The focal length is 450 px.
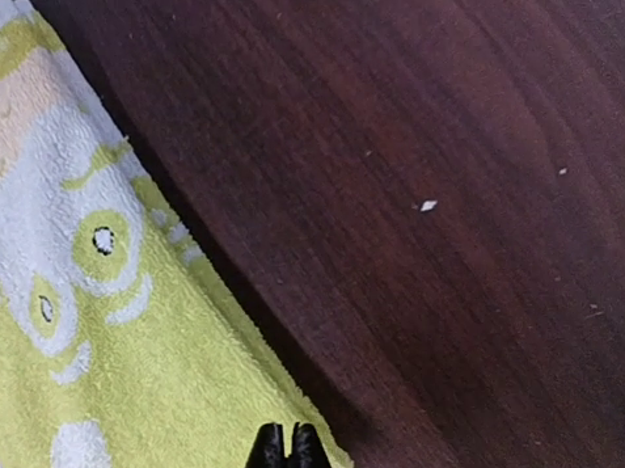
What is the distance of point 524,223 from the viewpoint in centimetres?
14.3

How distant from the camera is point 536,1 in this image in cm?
15.1

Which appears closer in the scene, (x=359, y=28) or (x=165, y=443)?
(x=165, y=443)

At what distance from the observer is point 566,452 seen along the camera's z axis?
0.133m

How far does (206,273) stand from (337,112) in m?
0.071

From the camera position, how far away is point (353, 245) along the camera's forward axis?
0.146 metres

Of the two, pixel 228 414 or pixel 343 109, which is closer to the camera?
pixel 228 414

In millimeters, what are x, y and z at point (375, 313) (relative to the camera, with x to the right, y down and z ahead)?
(21, 26, 143)

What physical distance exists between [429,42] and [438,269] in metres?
0.083

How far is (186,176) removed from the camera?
15.3cm

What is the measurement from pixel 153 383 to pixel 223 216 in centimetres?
6.1

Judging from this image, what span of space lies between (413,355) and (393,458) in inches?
1.45

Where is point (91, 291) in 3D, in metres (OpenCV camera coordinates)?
(-0.074, 0.020, 0.137)

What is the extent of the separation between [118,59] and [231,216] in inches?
3.30

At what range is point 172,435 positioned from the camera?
132 millimetres

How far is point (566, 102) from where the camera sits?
0.478 ft

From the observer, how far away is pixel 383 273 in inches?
5.70

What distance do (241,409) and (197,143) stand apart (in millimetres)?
93

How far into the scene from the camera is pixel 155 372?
13.5 cm

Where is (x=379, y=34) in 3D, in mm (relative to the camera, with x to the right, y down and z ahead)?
(26, -74, 153)
